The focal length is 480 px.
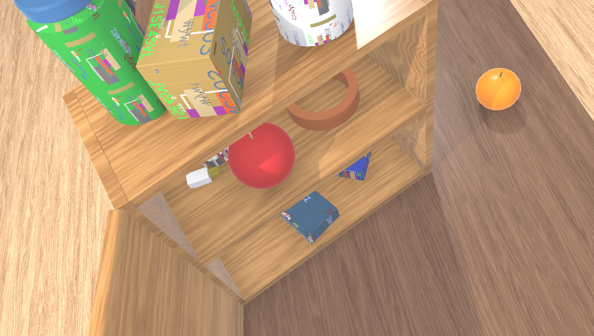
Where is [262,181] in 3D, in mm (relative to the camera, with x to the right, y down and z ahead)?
(-40, 16, 554)

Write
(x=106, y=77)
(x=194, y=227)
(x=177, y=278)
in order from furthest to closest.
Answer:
(x=194, y=227) → (x=177, y=278) → (x=106, y=77)

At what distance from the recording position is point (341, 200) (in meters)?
0.755

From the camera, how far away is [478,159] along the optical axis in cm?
75.3

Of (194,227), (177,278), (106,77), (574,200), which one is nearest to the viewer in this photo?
(106,77)

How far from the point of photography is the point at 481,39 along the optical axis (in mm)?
871

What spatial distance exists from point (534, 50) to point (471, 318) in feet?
1.592

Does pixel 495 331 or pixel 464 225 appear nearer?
pixel 495 331

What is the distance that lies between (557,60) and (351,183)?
114.3 cm

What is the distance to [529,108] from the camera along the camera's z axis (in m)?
0.779

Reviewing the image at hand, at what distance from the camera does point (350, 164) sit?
603mm

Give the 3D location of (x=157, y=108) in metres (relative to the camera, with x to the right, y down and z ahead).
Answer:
(-0.133, -0.057, 0.456)

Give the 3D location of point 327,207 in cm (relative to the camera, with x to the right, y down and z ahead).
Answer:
(4.6, 6.0, 72.3)

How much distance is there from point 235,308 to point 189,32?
1.369 feet

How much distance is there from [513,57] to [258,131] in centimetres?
53.1

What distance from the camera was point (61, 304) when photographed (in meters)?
1.497

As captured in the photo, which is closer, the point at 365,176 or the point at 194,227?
the point at 194,227

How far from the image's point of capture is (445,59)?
0.867 metres

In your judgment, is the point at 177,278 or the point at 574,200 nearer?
the point at 177,278

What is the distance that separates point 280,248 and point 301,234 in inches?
1.52

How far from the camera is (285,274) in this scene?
72.6 cm

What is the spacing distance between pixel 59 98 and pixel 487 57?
1.750m

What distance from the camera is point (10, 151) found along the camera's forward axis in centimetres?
189.3
